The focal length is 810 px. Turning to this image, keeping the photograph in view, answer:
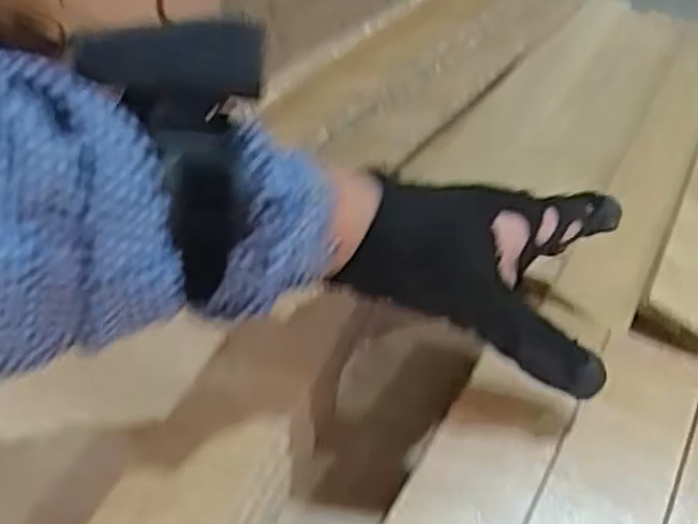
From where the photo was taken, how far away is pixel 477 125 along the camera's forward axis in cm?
63.1

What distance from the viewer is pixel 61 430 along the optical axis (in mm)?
403

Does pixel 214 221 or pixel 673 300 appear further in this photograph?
pixel 673 300

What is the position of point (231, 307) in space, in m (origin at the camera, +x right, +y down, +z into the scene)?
(-0.048, 0.019, 0.328)

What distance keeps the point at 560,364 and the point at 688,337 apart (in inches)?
6.27

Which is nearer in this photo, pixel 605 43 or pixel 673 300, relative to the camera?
pixel 673 300

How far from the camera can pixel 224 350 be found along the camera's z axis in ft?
1.255

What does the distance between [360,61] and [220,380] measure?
0.338 meters

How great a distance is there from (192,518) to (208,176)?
0.134 metres

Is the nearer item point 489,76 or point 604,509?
point 604,509

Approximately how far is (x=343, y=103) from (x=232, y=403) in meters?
0.297

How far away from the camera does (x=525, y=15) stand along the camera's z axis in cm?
76.1

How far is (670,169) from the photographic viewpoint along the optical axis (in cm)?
59.6

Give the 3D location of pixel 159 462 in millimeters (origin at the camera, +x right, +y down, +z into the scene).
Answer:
(-80, 85, 338)

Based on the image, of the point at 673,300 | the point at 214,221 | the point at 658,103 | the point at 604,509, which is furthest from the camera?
the point at 658,103

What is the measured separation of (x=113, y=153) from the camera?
25.7cm

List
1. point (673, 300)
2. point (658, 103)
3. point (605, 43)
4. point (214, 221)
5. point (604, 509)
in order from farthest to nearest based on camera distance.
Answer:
1. point (605, 43)
2. point (658, 103)
3. point (673, 300)
4. point (604, 509)
5. point (214, 221)

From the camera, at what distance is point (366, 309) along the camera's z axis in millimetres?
434

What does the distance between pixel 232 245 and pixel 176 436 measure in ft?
0.323

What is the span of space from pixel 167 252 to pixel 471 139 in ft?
1.268

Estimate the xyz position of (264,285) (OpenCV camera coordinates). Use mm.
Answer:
(-33, 9, 310)

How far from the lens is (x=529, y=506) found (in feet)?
1.115

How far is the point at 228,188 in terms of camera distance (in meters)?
0.293
